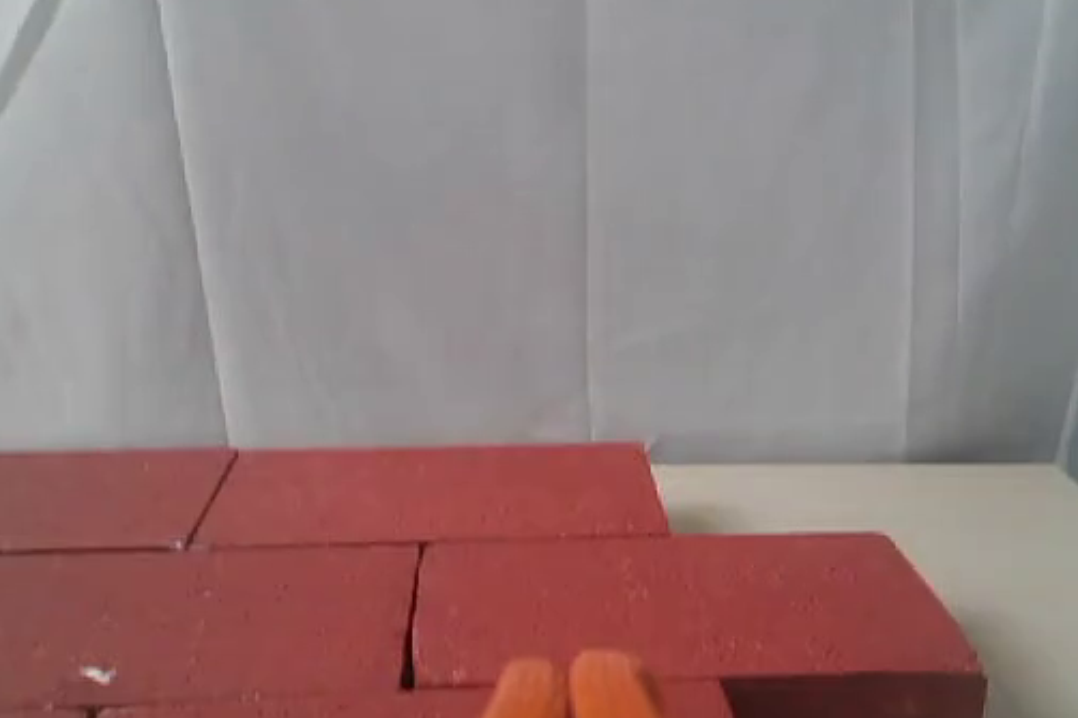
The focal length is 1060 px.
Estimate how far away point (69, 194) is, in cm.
66.2
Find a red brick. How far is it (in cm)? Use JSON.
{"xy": [316, 497], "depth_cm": 56.4}
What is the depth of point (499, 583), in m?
0.485
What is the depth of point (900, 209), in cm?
68.3
